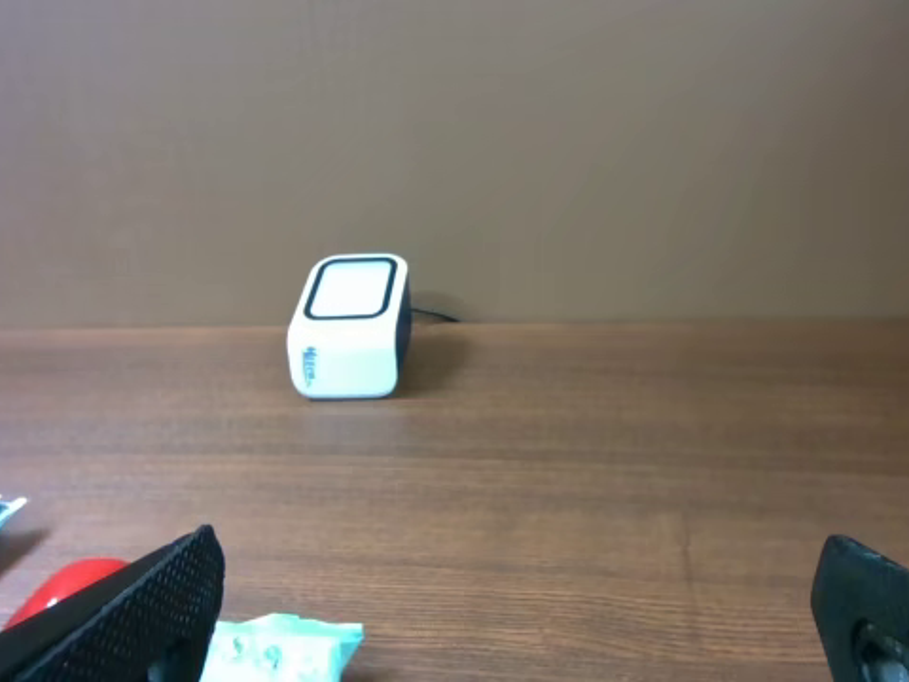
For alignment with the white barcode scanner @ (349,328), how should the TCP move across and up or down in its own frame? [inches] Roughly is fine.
Left: 5 inches, down: 5 inches
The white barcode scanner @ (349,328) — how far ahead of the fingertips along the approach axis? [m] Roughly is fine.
0.38 metres
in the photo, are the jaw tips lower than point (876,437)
Yes
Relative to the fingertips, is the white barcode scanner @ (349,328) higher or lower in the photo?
Higher
